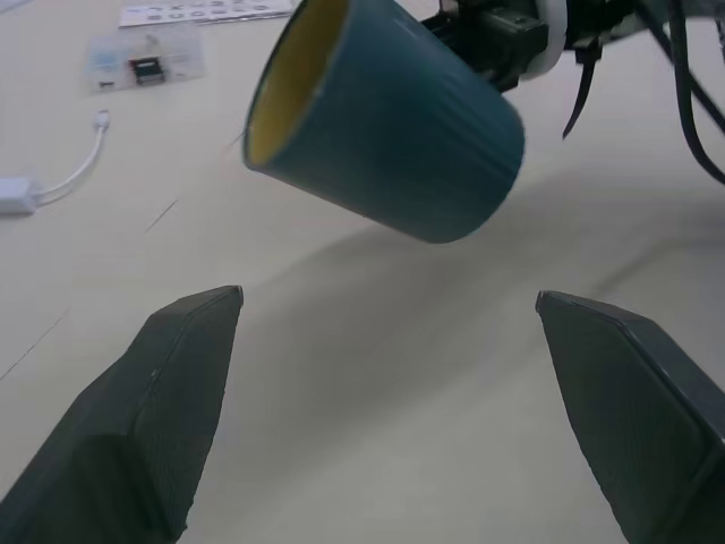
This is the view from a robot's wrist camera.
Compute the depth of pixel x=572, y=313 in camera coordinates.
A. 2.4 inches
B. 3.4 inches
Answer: B.
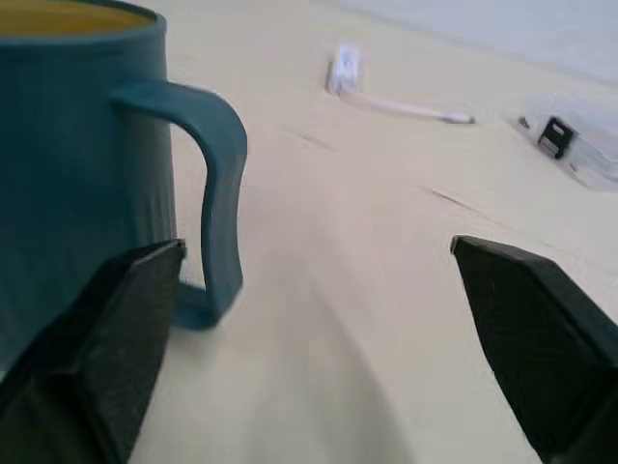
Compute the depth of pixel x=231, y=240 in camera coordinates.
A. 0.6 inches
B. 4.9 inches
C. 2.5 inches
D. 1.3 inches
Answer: B.
